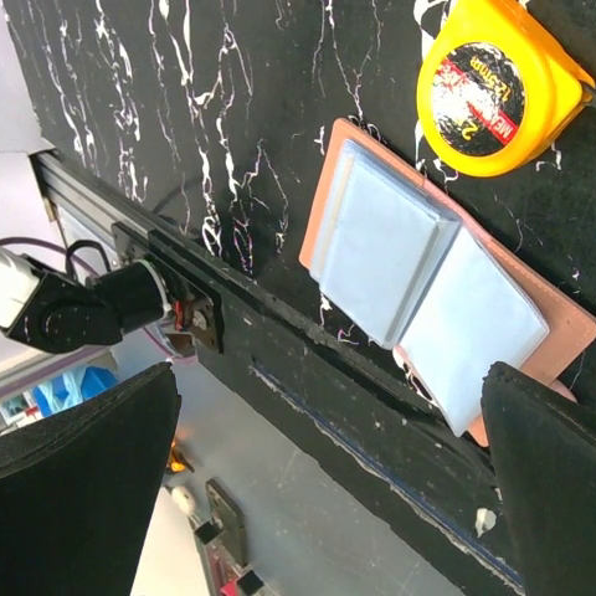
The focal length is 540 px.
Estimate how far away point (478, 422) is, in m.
0.274
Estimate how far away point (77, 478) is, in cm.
9.0
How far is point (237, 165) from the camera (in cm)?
36.5
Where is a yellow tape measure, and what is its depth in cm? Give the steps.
Pixel: (503, 96)
Edges: (434, 148), (544, 30)
Apparent size = √((544 − 434)² + (148 − 30)²) = 161 px
Physical size ≈ 5.5 cm
Depth = focal length × physical size / apparent size = 540 × 5.5 / 161 = 18.4 cm
